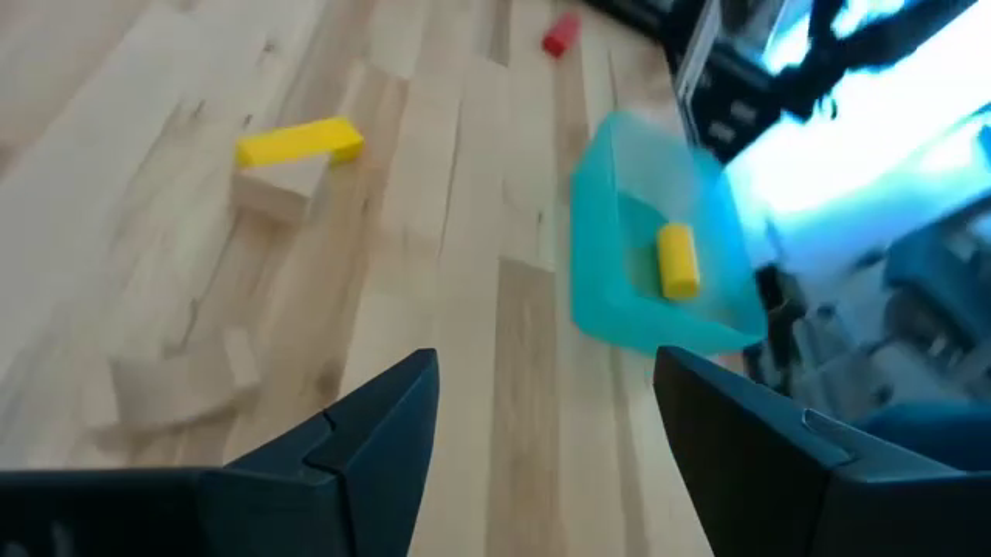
Q1. What horizontal-and-vertical displacement aligns the gripper with the yellow block at (325, 136)? Give it in cm.
A1. Jog 12.3 cm to the left and 3.5 cm up.

Q2. If I'm looking through this camera, how far away is the wood block at (273, 191)? Give it in cm.
A2. The camera is 27.4 cm from the wood block at (273, 191).

Q3. Alignment to the wood block at (273, 191), two components please: lateral and vertical. Give it in cm.
A3. Move the gripper 13.5 cm to the left and 1.0 cm up.

Q4. How much more must the gripper move forward for its fingers to be level with the yellow block at (325, 136)? Give it in cm.
A4. Still 23.6 cm.

